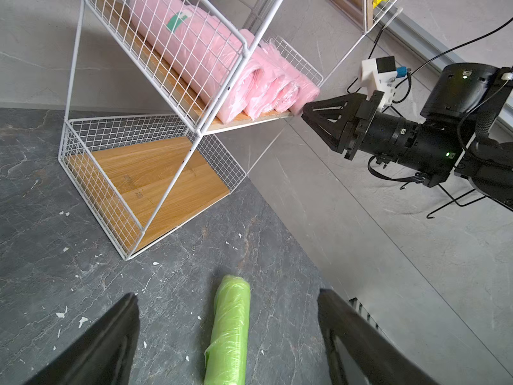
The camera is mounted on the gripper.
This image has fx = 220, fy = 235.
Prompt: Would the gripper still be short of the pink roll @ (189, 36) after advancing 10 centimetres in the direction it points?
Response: Yes

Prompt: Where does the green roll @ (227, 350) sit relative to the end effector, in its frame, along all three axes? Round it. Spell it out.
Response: Left: zero centimetres, then down: twenty-three centimetres, then forward: ten centimetres

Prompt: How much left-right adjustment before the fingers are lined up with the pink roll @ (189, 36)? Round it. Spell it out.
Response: Left: four centimetres

